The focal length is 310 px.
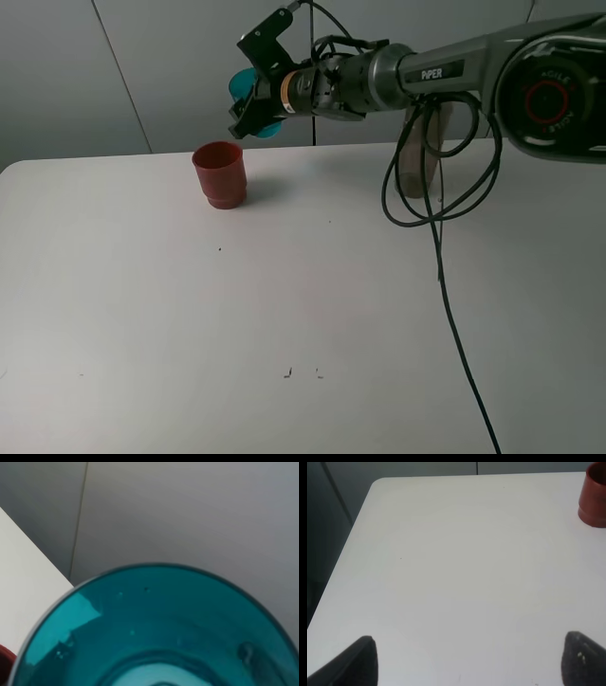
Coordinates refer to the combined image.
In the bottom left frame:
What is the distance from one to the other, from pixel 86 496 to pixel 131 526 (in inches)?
3.20

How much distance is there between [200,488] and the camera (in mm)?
307

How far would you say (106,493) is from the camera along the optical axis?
1.269 feet

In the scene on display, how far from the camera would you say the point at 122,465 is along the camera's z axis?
35.6 centimetres

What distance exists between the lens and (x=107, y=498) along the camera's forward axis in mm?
389

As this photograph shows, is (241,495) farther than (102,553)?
No

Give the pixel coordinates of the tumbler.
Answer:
[160,627]

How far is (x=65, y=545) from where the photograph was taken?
1.565 feet

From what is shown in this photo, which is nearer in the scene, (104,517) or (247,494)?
(247,494)

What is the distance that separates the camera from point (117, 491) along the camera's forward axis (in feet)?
1.23

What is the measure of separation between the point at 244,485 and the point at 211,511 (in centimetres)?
4.2

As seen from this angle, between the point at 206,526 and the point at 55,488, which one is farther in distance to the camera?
the point at 55,488

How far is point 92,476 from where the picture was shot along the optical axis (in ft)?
1.28

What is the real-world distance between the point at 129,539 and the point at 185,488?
10.5 cm

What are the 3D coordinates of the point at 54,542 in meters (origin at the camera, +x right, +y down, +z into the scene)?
(-0.152, -0.051, 0.492)

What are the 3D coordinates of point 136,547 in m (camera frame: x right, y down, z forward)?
(-0.016, -0.033, 0.387)

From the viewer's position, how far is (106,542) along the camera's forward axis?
16.47 inches

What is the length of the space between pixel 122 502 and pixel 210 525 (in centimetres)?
11.8
